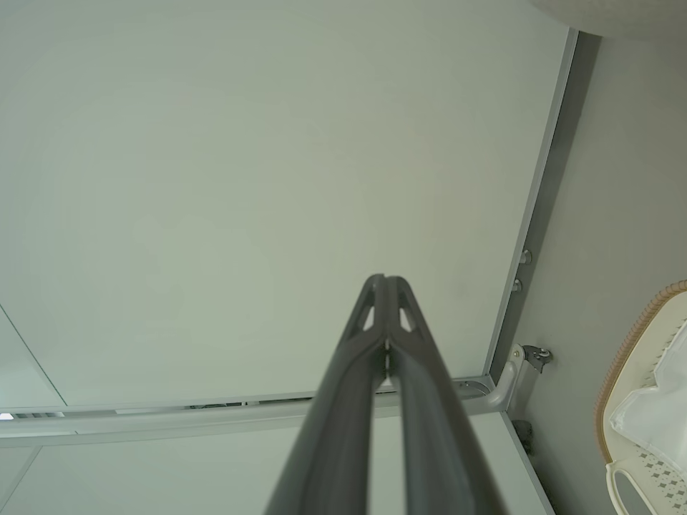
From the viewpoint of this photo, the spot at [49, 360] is 935 mm away.
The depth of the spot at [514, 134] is 699 mm.
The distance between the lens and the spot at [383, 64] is 643 mm.
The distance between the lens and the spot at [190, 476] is 831 mm.
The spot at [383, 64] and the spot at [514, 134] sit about 297 mm from each other.
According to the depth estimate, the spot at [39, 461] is 876 mm from the camera.
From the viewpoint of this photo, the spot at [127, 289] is 836 mm away.
